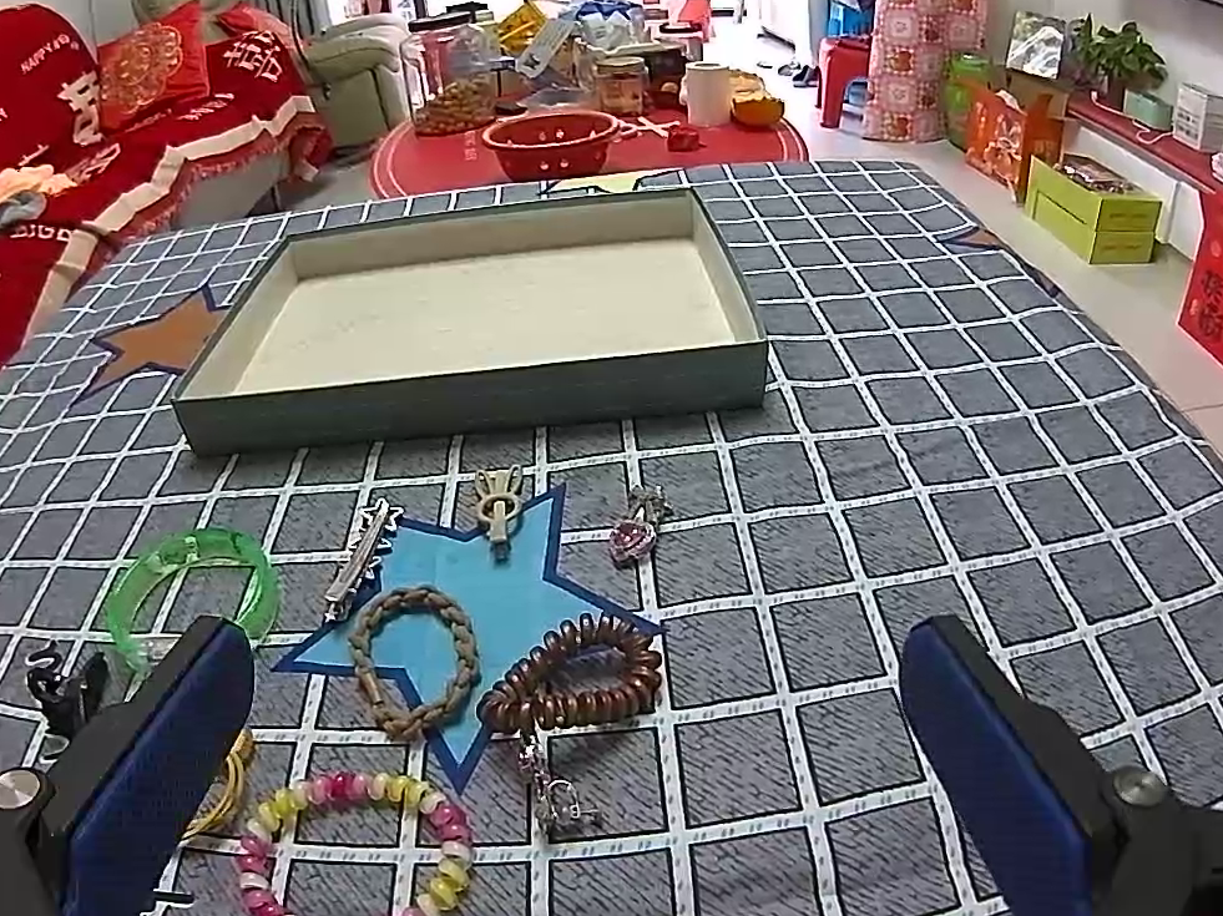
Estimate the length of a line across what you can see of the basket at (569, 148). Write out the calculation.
Physical size ≈ 15.7 cm
Opposite edges: (491, 151), (614, 137)
Size in pixels = √((614 − 491)² + (151 − 137)²) = 124 px
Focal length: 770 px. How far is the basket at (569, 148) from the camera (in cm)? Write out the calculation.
Depth = focal length × physical size / size in pixels = 770 × 15.7 / 124 = 97.5 cm
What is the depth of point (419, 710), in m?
0.23
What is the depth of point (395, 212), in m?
0.63
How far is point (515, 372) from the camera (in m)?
0.34
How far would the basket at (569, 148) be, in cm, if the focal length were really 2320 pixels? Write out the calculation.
Depth = focal length × physical size / size in pixels = 2320 × 15.7 / 124 = 293.7 cm
